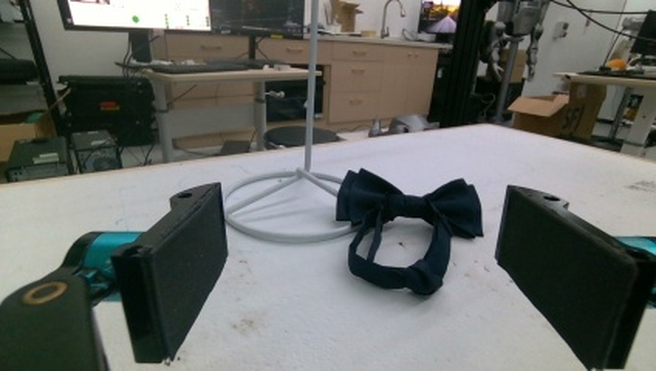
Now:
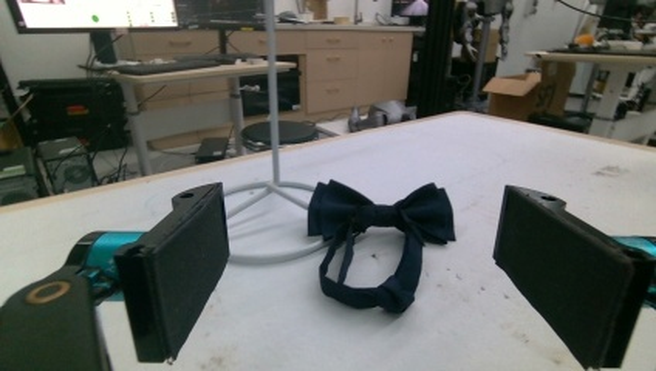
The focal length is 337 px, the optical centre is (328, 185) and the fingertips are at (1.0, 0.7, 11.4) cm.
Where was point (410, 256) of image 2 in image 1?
[439, 243]
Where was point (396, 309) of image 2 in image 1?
[424, 291]
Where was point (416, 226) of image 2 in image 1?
[445, 217]
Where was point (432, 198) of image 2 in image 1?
[461, 193]
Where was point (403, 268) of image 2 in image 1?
[431, 253]
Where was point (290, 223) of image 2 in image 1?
[317, 209]
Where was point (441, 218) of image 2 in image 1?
[470, 213]
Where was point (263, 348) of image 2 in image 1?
[293, 315]
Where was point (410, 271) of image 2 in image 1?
[439, 257]
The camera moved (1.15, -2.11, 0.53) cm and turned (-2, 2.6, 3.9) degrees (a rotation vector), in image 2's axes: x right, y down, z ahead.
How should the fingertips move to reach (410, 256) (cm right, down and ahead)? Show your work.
In image 1: (439, 243)
Lens distortion: small
Corrected for the turn = (439, 243) rotated by (2, -2.6, -3.9) degrees = (425, 223)
Disparity in y = 223 - 256 = -33 px
Pixels from centre = 223 - 185 = 38 px
Depth = (focal length * move down - pixels from centre * move ahead) / disparity = (337 * (-2.11) - 38 * 0.53) / (-33) = (-711.07 - 20.14) / (-33) = -731.21 / (-33) = 22.2 cm
Right of the camera = (x - centre x) * depth / focal length = (410 - 328) * 22.2 / 337 = 5.4 cm
Down from the camera = (y - centre y) * depth / focal length = (256 - 185) * 22.2 / 337 = 4.7 cm
From the fingertips = (right, down, depth) - fingertips = (5.4, 4.7, 22.2) - (1.0, 0.7, 11.4) = (4.4, 4.0, 10.8) cm
Would closing now pinch that exact spot? no
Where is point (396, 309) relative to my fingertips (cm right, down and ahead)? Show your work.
In image 1: (424, 291)
Lens distortion: small
Corrected for the turn = (424, 291) rotated by (2, -2.6, -3.9) degrees = (413, 271)
Disparity in y = 271 - 309 = -38 px
Pixels from centre = 271 - 185 = 86 px
Depth = (focal length * move down - pixels from centre * move ahead) / disparity = (337 * (-2.11) - 86 * 0.53) / (-38) = (-711.07 - 45.58) / (-38) = -756.65 / (-38) = 19.9 cm
Right of the camera = (x - centre x) * depth / focal length = (396 - 328) * 19.9 / 337 = 4.0 cm
Down from the camera = (y - centre y) * depth / focal length = (309 - 185) * 19.9 / 337 = 7.3 cm
From the fingertips = (right, down, depth) - fingertips = (4.0, 7.3, 19.9) - (1.0, 0.7, 11.4) = (3.0, 6.6, 8.5) cm
Would closing now pinch that exact spot? no
